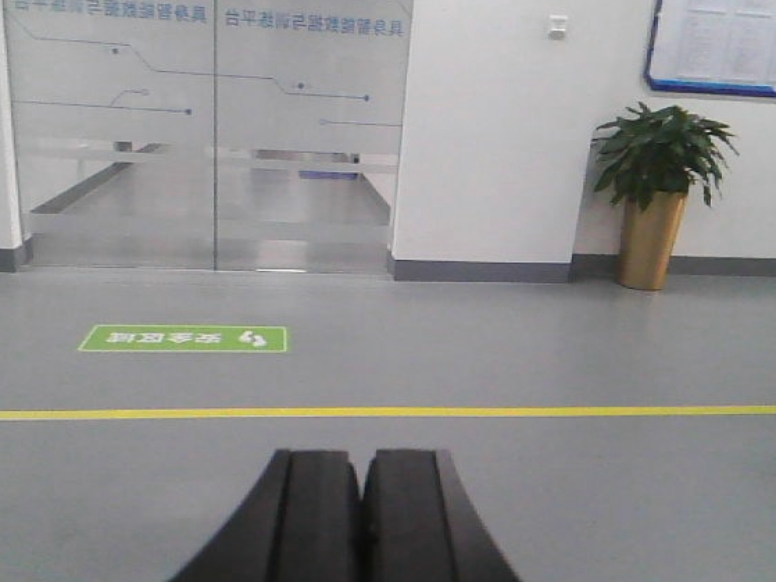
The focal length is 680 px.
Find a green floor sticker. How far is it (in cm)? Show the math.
Pixel: (182, 338)
Edges: (85, 338), (288, 338)
Apparent size = 288 - 85 = 203 px
Physical size ≈ 76.7 cm
Distance = focal length * physical size / apparent size = 680 * 76.7 / 203 = 256.9 cm
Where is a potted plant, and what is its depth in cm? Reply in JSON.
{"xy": [657, 189], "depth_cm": 343.7}
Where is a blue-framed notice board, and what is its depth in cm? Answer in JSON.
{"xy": [733, 45], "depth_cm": 363.3}
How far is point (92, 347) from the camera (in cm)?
251.4
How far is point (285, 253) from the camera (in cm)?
349.8
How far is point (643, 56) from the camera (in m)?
3.596
